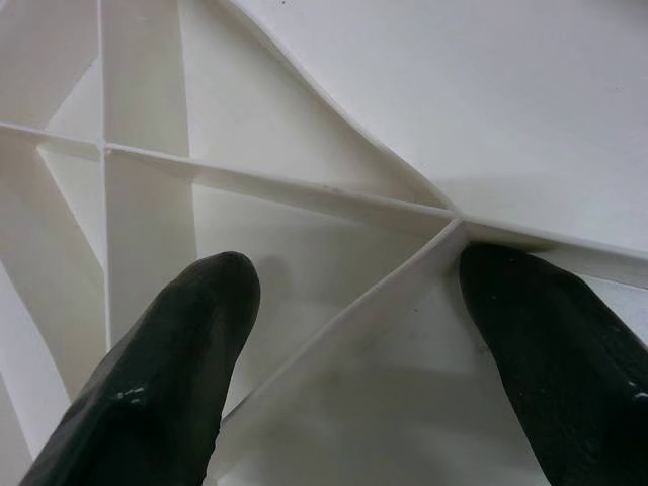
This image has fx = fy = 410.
- Now find how far pixel (372, 98) is from pixel (519, 253).
[1] 115 millimetres
[2] 61 millimetres
- 2
- How far off is pixel (331, 43) from whoever took this picture?
[1] 126 millimetres
[2] 46 millimetres
[3] 90 millimetres
[4] 64 millimetres
- 1
- Give me the direct distance from pixel (331, 43) to pixel (316, 267).
[1] 33 millimetres
[2] 70 millimetres
[3] 15 millimetres
- 2
